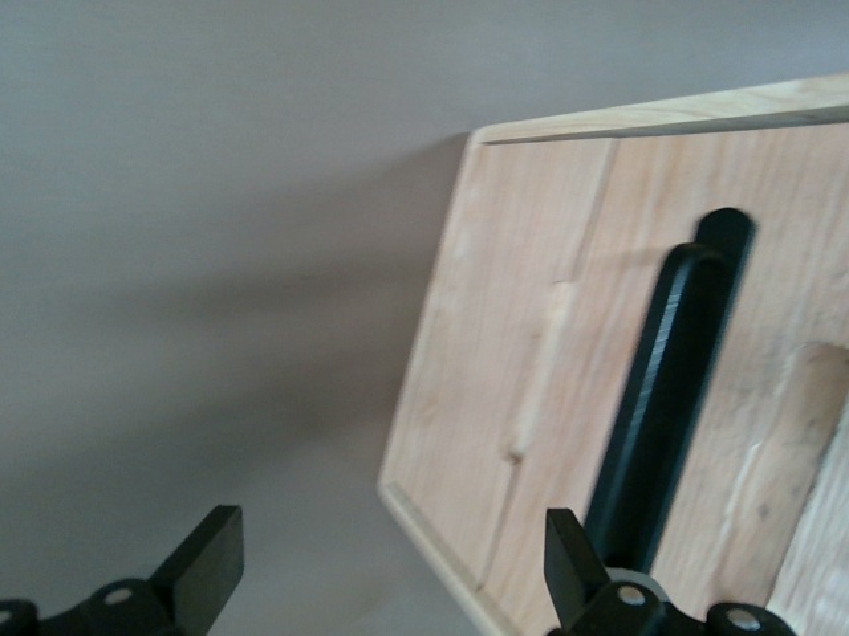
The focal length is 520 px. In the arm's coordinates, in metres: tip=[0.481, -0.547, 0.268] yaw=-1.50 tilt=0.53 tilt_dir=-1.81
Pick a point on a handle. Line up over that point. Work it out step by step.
Handle: at (665, 386)
Going straight down, the gripper lands at: (236, 298)
Gap right in the image ≈ 0.087 m
Gap up in the image ≈ 0.027 m (measured in the arm's xy plane; from this camera angle, the point appears below the landing spot)
Image right, in the arm's axes = (cos(yaw), sin(yaw)) = (cos(-1.50), sin(-1.50)) = (0.071, -0.997)
Image up, in the arm's axes = (-sin(yaw), cos(yaw)) = (0.997, 0.071)
Move = gap right × image right + gap up × image up = 0.087 × (0.071, -0.997) + 0.027 × (0.997, 0.071) = (0.033, -0.085) m
Goal = tip + move = (0.481, -0.547) + (0.033, -0.085) = (0.514, -0.632) m
Distance to move = √(0.033² + (-0.085)²) = 0.091 m
Lined up before the move (within 0.02 m)? 0.091 ≥ 0.02, so no
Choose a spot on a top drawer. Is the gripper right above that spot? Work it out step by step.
Top drawer: at (531, 396)
Going straight down, the gripper lands at: (236, 298)
Gap right in the image ≈ 0.144 m
Gap up in the image ≈ -0.046 m
Image right, in the arm's axes = (cos(yaw), sin(yaw)) = (cos(-1.50), sin(-1.50)) = (0.071, -0.997)
Image up, in the arm's axes = (-sin(yaw), cos(yaw)) = (0.997, 0.071)
Move = gap right × image right + gap up × image up = 0.144 × (0.071, -0.997) + (-0.046) × (0.997, 0.071) = (-0.036, -0.147) m
Goal = tip + move = (0.481, -0.547) + (-0.036, -0.147) = (0.445, -0.694) m
Distance to move = √((-0.036)² + (-0.147)²) = 0.151 m
Lined up (within 0.02 m)? 0.151 ≥ 0.02, so no
